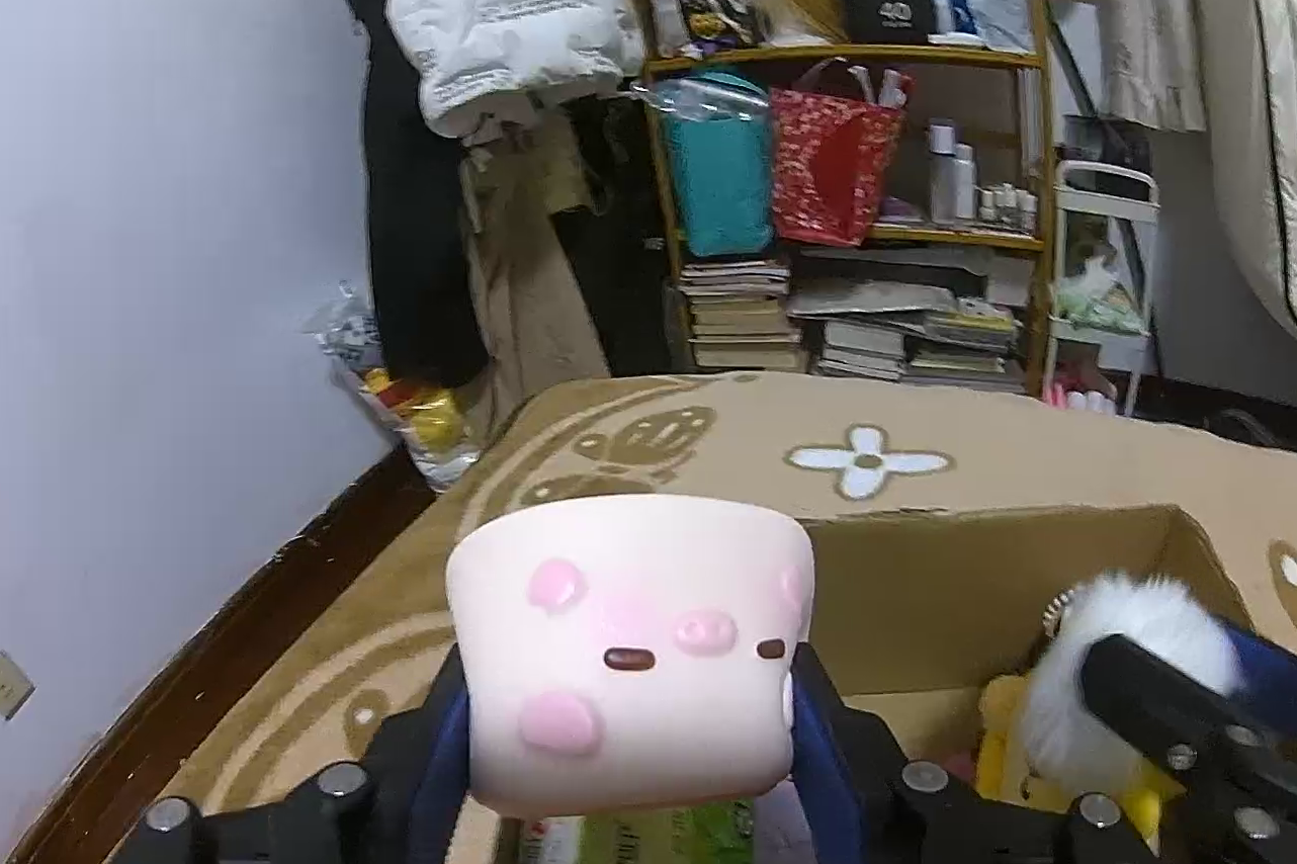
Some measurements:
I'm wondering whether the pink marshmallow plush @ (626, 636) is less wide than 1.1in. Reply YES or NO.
NO
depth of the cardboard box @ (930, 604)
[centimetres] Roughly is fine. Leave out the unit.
22
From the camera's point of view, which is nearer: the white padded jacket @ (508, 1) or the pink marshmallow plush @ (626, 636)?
pink marshmallow plush
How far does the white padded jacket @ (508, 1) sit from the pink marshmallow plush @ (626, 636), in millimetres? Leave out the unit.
870
